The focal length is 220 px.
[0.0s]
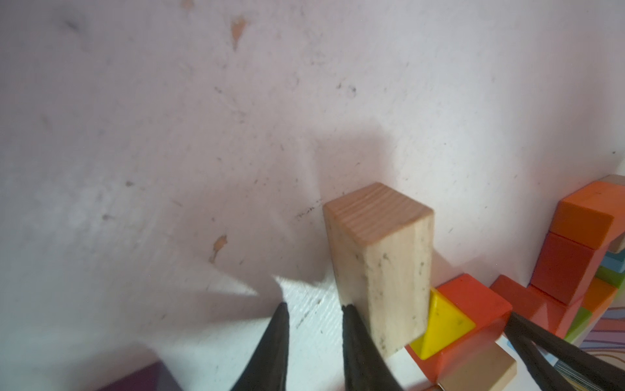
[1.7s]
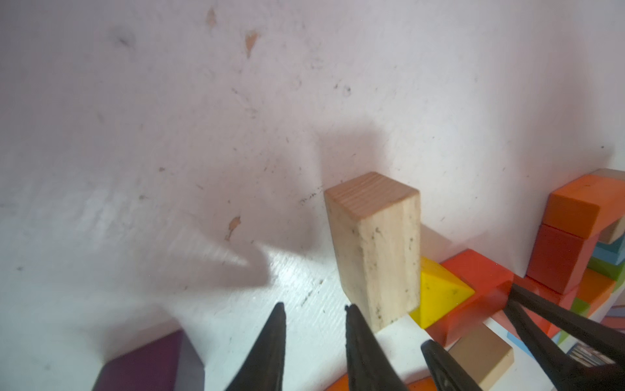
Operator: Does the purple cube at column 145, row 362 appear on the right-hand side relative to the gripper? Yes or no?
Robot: No.
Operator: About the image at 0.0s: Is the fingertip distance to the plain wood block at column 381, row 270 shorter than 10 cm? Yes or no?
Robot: Yes.
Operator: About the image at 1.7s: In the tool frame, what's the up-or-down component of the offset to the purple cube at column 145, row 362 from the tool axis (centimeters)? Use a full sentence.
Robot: In the gripper frame, the vertical correction needed to align with the purple cube at column 145, row 362 is 0.5 cm down.
